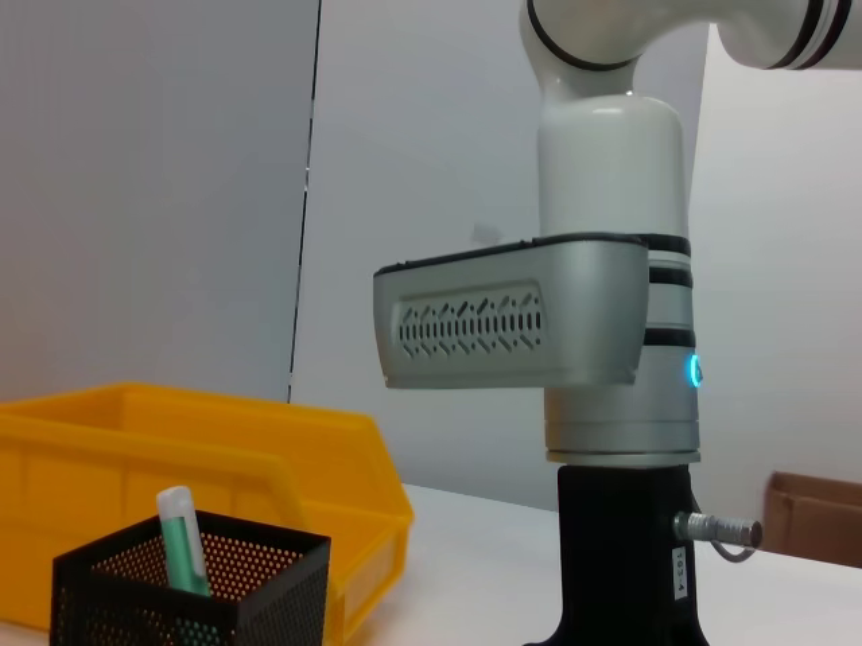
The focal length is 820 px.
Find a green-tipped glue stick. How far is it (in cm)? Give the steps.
Pixel: (182, 540)
Edges: (165, 545), (199, 540)
Size in pixels = √((199 - 165)² + (545 - 540)²) = 34 px
Physical size ≈ 1.3 cm
Distance from the camera = focal length · physical size / size in pixels = 820 · 1.3 / 34 = 31.4 cm
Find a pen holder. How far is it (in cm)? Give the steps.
Pixel: (257, 592)
Edges: (53, 578), (327, 578)
Size in pixels = 327 - 53 = 274 px
Physical size ≈ 9.8 cm
Distance from the camera = focal length · physical size / size in pixels = 820 · 9.8 / 274 = 29.3 cm
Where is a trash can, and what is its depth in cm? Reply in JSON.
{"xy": [204, 459], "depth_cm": 41.2}
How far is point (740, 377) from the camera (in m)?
2.748
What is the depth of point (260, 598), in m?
0.272
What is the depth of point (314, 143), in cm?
88.7
